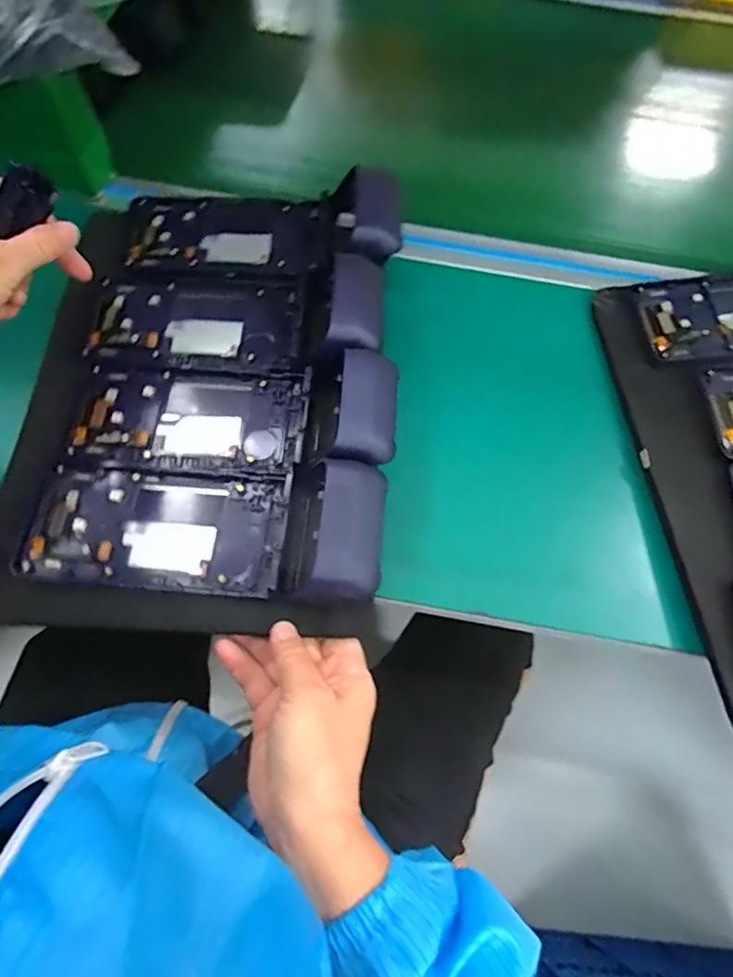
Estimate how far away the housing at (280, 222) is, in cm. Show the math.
Endpoints: (128, 248), (400, 212)
True size ≈ 21.8 cm
Size in pixels = √((400 − 128)² + (248 − 212)²) = 274 px
Focal length ≈ 570 px
Depth = focal length × true size / size in pixels = 570 × 21.8 / 274 = 45.4 cm
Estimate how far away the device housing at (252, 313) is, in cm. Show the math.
Endpoints: (86, 339), (382, 306)
True size ≈ 21.6 cm
Size in pixels = √((382 − 86)² + (339 − 306)²) = 298 px
Depth = focal length × true size / size in pixels = 570 × 21.6 / 298 = 41.3 cm
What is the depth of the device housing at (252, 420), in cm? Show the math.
Endpoints: (68, 432), (396, 407)
True size ≈ 22.5 cm
Size in pixels = √((396 − 68)² + (432 − 407)²) = 329 px
Depth = focal length × true size / size in pixels = 570 × 22.5 / 329 = 39.0 cm
